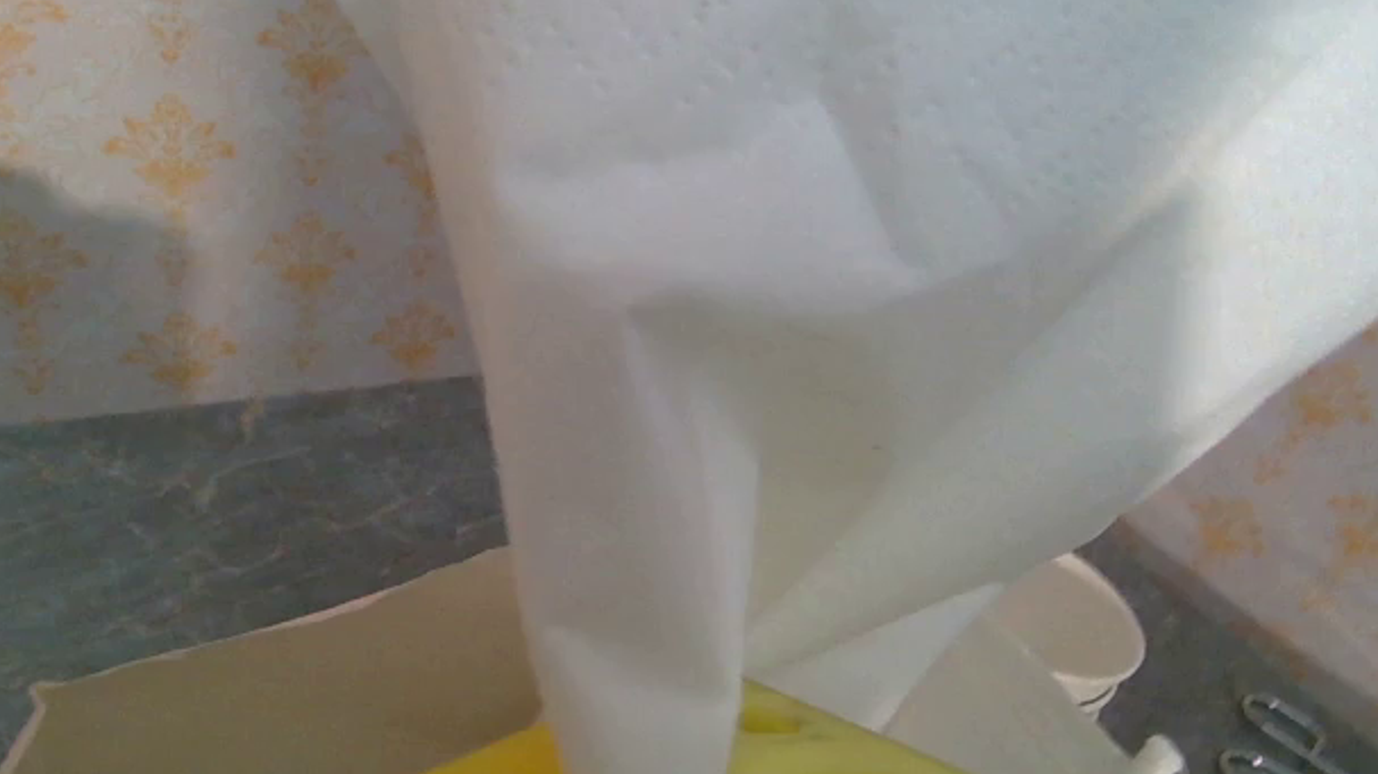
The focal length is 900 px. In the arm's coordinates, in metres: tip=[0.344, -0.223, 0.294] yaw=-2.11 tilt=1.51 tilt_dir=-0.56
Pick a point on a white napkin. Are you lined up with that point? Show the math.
White napkin: at (870, 305)
Spot straight below the gripper: (690, 727)
Gap right in the image ≈ 0.000 m
Gap up in the image ≈ -0.004 m
Image right, in the arm's axes = (cos(yaw), sin(yaw)) = (cos(-2.11), sin(-2.11)) = (-0.513, -0.858)
Image up, in the arm's axes = (-sin(yaw), cos(yaw)) = (0.858, -0.513)
Move = gap right × image right + gap up × image up = 0.000 × (-0.513, -0.858) + (-0.004) × (0.858, -0.513) = (-0.003, 0.002) m
New position = tip + move = (0.344, -0.223) + (-0.003, 0.002) = (0.341, -0.221) m
Length of the move = √((-0.003)² + 0.002²) = 0.004 m
Lined up (within 0.02 m)? 0.004 < 0.02, so yes
